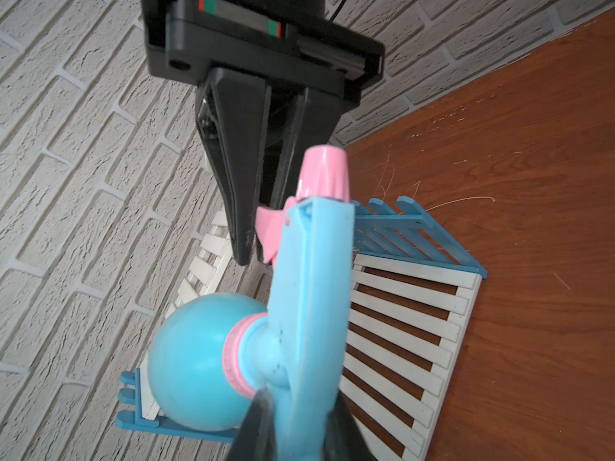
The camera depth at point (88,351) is 46.9 cm.
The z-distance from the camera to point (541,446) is 24.8 cm.
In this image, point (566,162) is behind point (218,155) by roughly 20.5 cm.
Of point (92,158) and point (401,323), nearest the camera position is point (401,323).
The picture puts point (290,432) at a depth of 6.8 cm.
